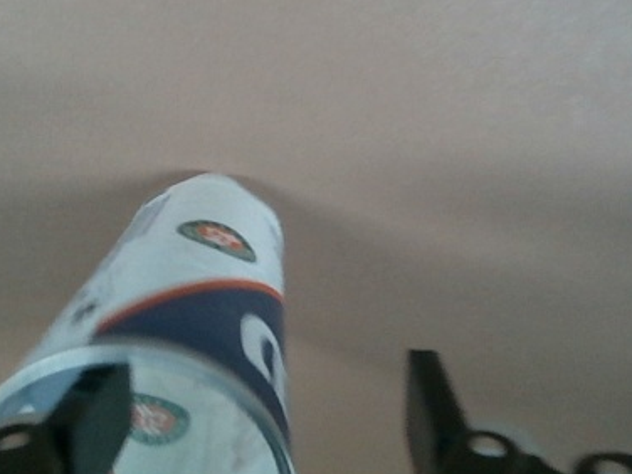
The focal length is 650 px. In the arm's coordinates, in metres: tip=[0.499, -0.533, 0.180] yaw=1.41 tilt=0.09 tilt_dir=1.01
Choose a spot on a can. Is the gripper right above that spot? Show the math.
Can: pixel (187, 368)
Going straight down, the gripper lands at: (268, 401)
Offset right in the image ~ -0.018 m
Offset up in the image ~ 0.017 m
Image right, in the arm's axes = (cos(yaw), sin(yaw)) = (cos(1.41), sin(1.41)) = (0.160, 0.987)
Image up, in the arm's axes = (-sin(yaw), cos(yaw)) = (-0.987, 0.160)
Move = offset right * image right + offset up * image up = -0.018 * (0.160, 0.987) + 0.017 * (-0.987, 0.160) = (-0.020, -0.015) m
New position = tip + move = (0.499, -0.533) + (-0.020, -0.015) = (0.479, -0.548) m
Distance to move = sqrt((-0.020)**2 + (-0.015)**2) = 0.025 m
Lined up (within 0.02 m)? 0.025 >= 0.02, so no
